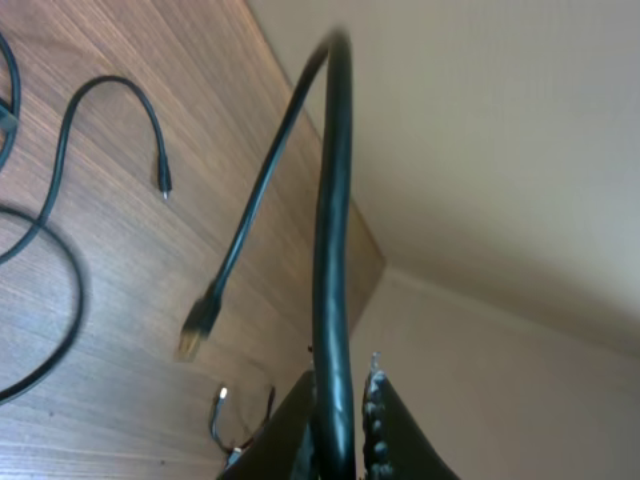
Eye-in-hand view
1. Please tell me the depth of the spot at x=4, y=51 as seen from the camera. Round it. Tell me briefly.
In camera coordinates, the spot at x=4, y=51 has a depth of 0.33 m.
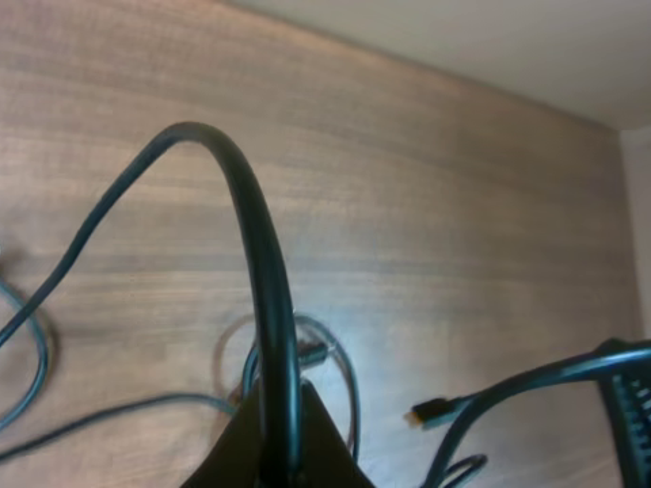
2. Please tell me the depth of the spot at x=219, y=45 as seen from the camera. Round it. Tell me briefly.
In camera coordinates, the spot at x=219, y=45 has a depth of 0.37 m.
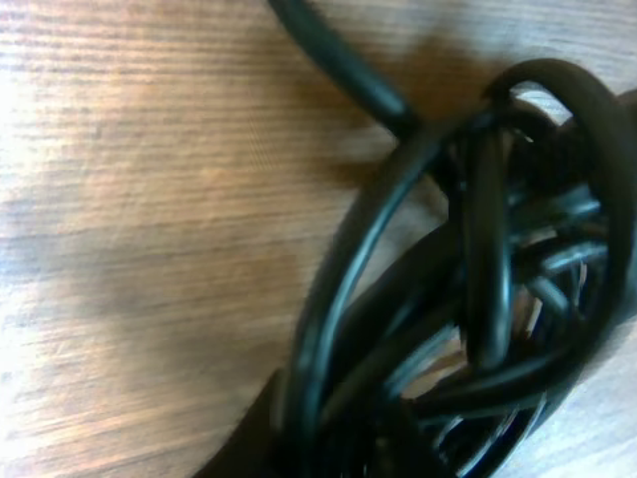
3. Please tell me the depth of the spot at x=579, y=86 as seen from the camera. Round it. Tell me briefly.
In camera coordinates, the spot at x=579, y=86 has a depth of 0.07 m.
